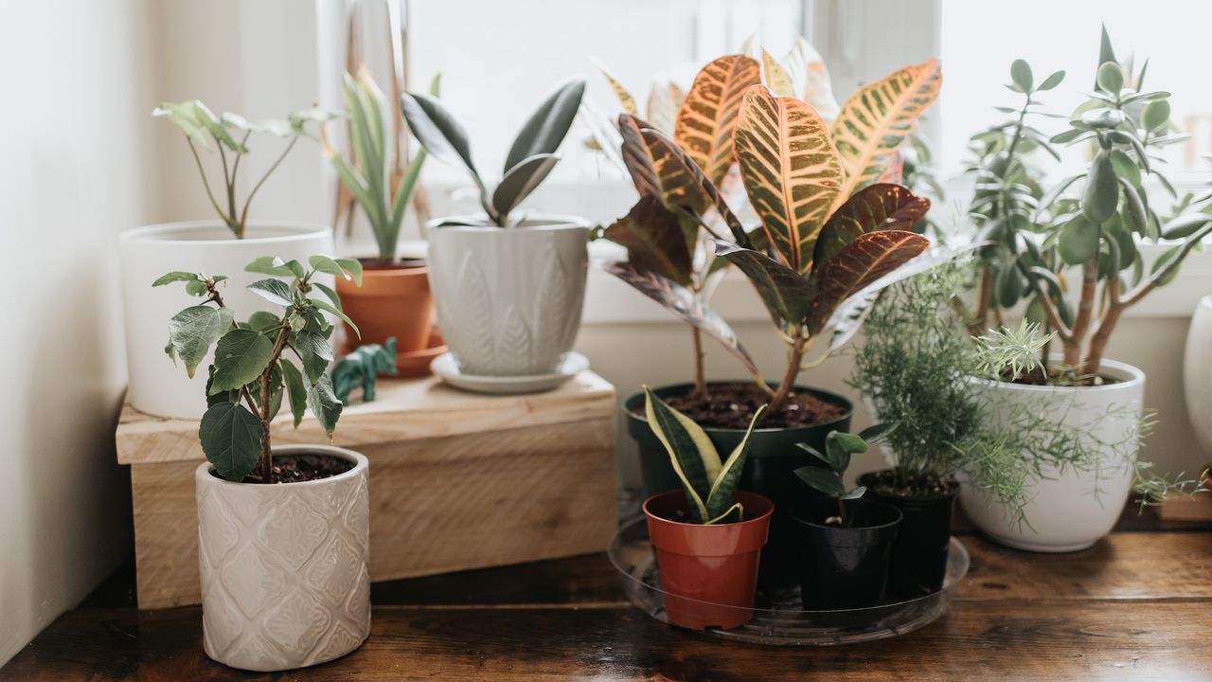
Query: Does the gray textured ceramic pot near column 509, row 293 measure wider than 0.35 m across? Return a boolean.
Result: false
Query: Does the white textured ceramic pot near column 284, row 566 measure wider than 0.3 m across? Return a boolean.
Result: false
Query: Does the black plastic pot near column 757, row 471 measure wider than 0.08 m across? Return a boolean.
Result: true
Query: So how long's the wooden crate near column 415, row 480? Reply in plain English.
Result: Measured along its longest side, the wooden crate near column 415, row 480 is about 0.40 m.
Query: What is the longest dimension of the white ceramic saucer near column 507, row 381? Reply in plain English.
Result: In real life, the white ceramic saucer near column 507, row 381 is about 0.14 m long.
